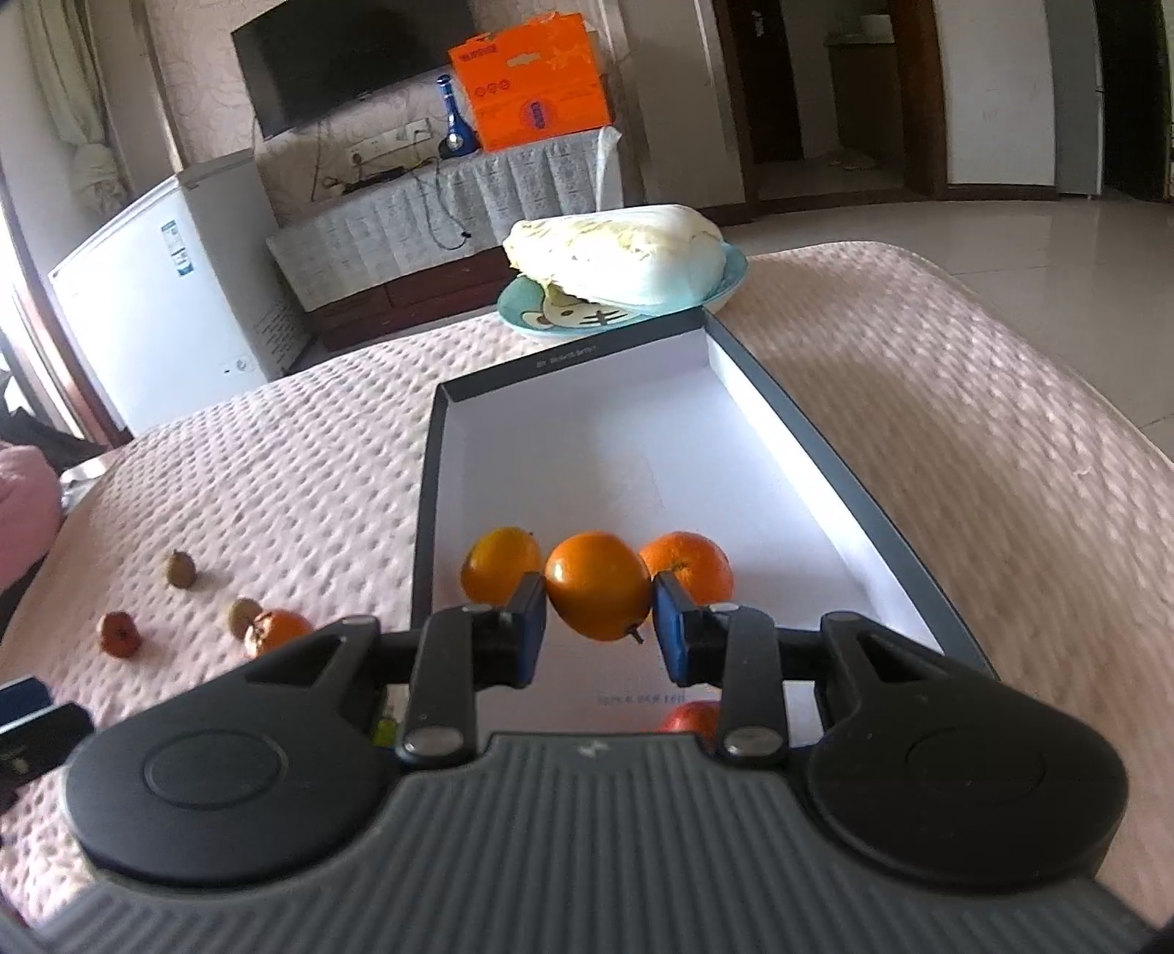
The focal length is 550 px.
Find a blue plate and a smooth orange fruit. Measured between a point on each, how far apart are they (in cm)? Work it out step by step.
Blue plate: at (556, 312), depth ≈ 45.9 cm
Smooth orange fruit: at (695, 558), depth ≈ 19.4 cm
Difference in the image plane ≈ 17.2 cm
Depth difference = 45.9 − 19.4 = 26.5 cm
Distance = √(difference in the image plane² + depth difference²) = √(17.2² + 26.5²) = 31.6 cm
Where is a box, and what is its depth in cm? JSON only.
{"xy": [532, 84], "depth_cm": 133.5}
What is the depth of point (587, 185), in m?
1.541
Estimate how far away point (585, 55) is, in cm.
126.1
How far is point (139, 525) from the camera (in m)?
0.366
